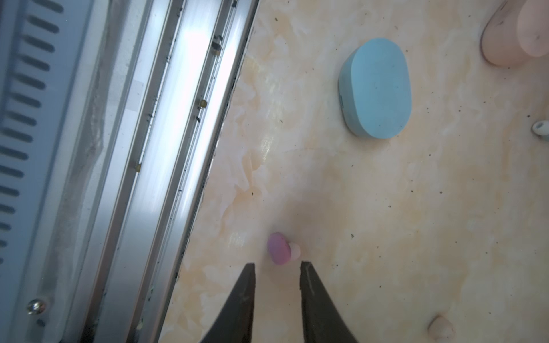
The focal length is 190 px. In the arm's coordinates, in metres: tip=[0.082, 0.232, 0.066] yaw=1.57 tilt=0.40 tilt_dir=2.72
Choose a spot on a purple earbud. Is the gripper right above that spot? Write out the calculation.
Purple earbud: at (279, 249)
Where the gripper would land: (265, 228)
Offset right in the image ≈ 0.009 m
Offset up in the image ≈ -0.010 m
Image right, in the arm's axes = (cos(yaw), sin(yaw)) = (cos(1.57), sin(1.57)) = (0.001, 1.000)
Image up, in the arm's axes = (-sin(yaw), cos(yaw)) = (-1.000, 0.001)
Move = offset right · image right + offset up · image up = 0.009 · (0.001, 1.000) + (-0.010) · (-1.000, 0.001) = (0.010, 0.009) m
Target = tip + move = (0.082, 0.232) + (0.010, 0.009) = (0.092, 0.241) m
Length of the move = √(0.010² + 0.009²) = 0.013 m
Lined up (within 0.02 m)? 0.013 < 0.02, so yes
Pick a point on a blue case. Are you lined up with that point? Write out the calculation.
Blue case: at (375, 87)
Where the gripper would land: (265, 228)
Offset right in the image ≈ 0.066 m
Offset up in the image ≈ 0.094 m
Image right, in the arm's axes = (cos(yaw), sin(yaw)) = (cos(1.57), sin(1.57)) = (0.001, 1.000)
Image up, in the arm's axes = (-sin(yaw), cos(yaw)) = (-1.000, 0.001)
Move = offset right · image right + offset up · image up = 0.066 · (0.001, 1.000) + 0.094 · (-1.000, 0.001) = (-0.094, 0.066) m
Target = tip + move = (0.082, 0.232) + (-0.094, 0.066) = (-0.012, 0.298) m
Length of the move = √((-0.094)² + 0.066²) = 0.115 m
Lined up (within 0.02 m)? 0.115 ≥ 0.02, so no
